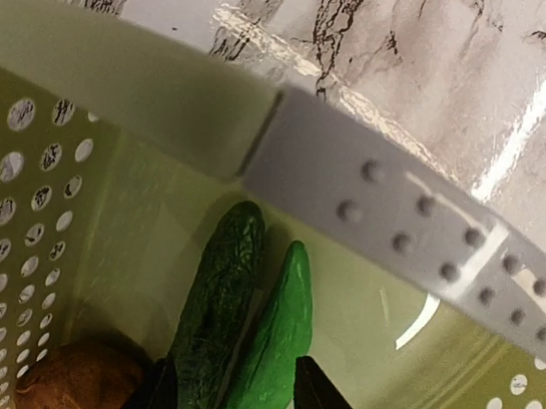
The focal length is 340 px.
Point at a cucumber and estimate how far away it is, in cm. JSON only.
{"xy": [217, 305], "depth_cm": 10.9}
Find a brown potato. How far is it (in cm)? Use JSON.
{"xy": [77, 388], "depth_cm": 11.8}
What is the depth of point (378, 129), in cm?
10.5
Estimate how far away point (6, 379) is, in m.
0.119
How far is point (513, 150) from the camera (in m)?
0.093
